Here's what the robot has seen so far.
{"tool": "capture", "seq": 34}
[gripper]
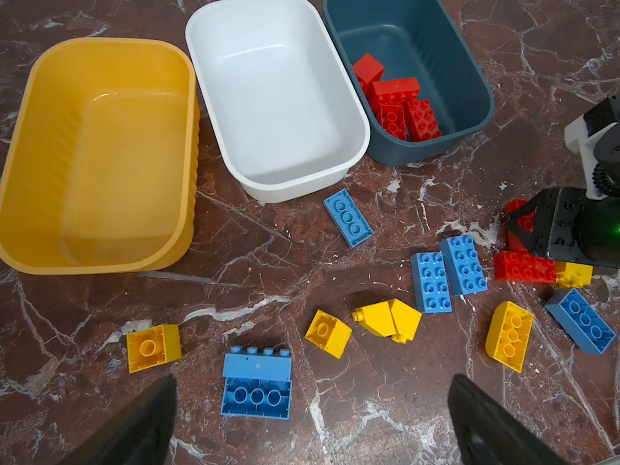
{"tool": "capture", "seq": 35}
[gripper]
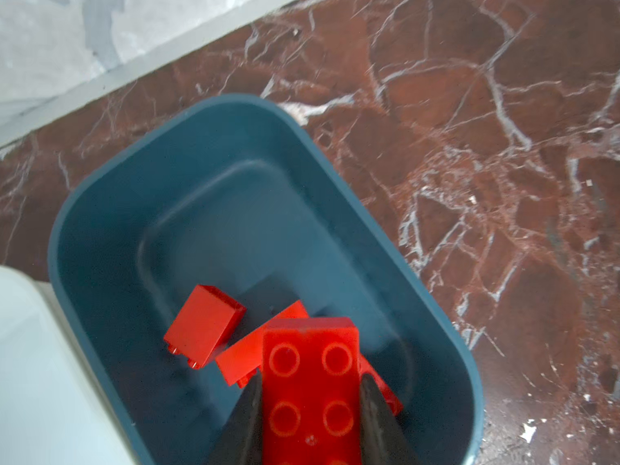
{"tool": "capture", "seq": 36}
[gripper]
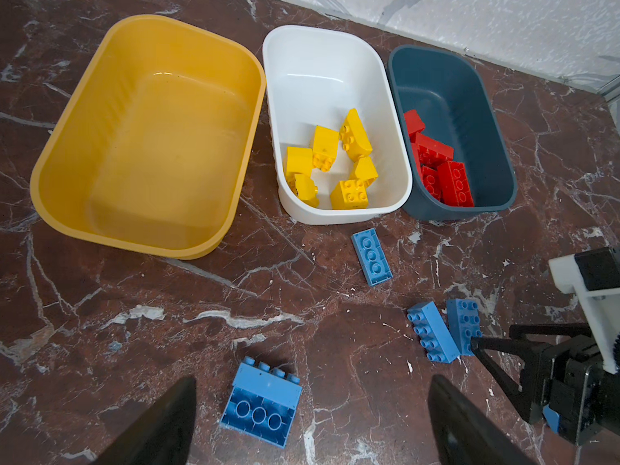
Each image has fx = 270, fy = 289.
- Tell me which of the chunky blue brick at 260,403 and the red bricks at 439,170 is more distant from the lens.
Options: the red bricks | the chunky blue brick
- the red bricks
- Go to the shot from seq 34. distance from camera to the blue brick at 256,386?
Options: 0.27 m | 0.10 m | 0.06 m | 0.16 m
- 0.27 m
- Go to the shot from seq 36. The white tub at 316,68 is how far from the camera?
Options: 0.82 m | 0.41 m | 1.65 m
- 0.41 m
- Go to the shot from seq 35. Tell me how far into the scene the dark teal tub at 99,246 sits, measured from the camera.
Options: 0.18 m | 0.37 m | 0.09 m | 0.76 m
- 0.18 m
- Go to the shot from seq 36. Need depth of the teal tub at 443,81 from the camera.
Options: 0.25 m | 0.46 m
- 0.46 m
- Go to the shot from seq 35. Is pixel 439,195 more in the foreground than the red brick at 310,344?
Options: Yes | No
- No
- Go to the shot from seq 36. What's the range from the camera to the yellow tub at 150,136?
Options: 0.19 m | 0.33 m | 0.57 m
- 0.33 m
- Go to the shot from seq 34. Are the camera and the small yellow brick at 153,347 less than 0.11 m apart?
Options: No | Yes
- No
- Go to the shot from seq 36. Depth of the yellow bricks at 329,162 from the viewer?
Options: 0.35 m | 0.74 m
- 0.35 m
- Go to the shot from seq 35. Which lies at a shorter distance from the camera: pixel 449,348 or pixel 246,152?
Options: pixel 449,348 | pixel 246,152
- pixel 449,348
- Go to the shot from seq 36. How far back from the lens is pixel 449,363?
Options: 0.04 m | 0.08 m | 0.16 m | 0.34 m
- 0.34 m
